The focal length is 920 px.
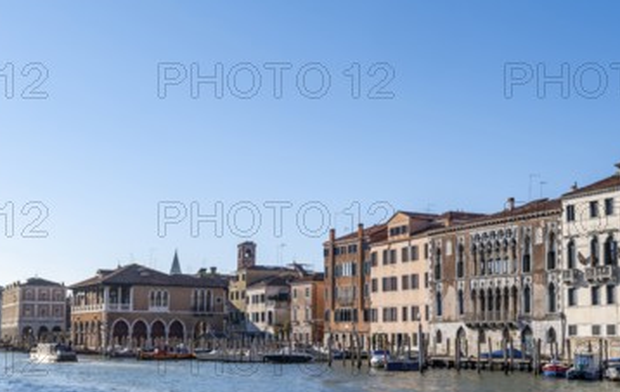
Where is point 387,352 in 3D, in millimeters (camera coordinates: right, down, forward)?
(4727, 9612, 56150)

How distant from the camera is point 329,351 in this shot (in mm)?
66264

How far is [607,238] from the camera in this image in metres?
50.2

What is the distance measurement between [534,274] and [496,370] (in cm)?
728

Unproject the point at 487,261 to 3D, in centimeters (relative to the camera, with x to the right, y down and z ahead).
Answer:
(1147, 420, 5937)

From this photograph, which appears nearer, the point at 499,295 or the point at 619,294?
the point at 619,294

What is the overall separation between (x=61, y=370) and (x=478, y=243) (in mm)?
30866

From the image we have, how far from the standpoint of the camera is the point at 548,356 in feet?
174

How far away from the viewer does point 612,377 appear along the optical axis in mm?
40762

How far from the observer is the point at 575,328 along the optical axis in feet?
169

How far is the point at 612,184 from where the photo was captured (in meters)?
50.2

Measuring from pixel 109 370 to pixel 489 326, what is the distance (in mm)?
25798

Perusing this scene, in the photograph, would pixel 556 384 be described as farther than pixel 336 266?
No

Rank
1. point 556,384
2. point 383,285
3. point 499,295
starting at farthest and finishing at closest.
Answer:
point 383,285
point 499,295
point 556,384

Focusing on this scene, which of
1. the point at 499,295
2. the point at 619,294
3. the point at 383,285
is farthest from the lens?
the point at 383,285

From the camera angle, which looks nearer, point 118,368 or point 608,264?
point 608,264

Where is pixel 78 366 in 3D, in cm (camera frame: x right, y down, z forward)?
(-1779, 1314, 7084)

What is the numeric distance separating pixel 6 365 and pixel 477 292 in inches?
1649

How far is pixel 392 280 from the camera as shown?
69.4 metres

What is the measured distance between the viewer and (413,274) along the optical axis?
220 feet

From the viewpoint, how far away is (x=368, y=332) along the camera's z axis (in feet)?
236

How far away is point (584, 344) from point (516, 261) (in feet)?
25.5

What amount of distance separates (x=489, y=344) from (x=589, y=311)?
9.28 metres
